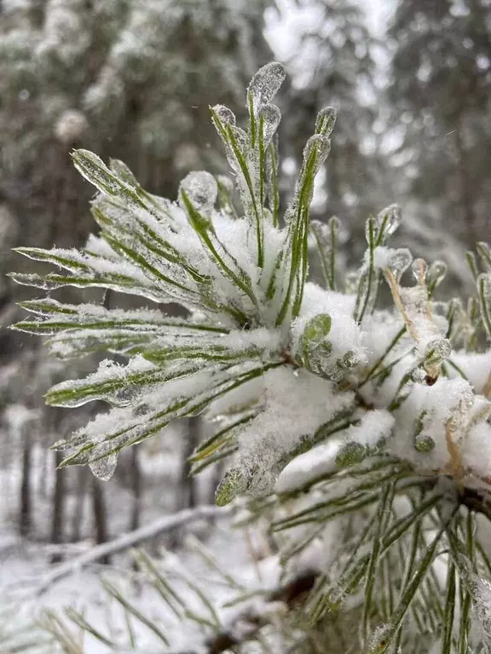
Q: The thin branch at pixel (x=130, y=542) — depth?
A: Approx. 4.204 meters.
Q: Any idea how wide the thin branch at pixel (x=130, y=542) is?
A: Approx. 0.070 meters.
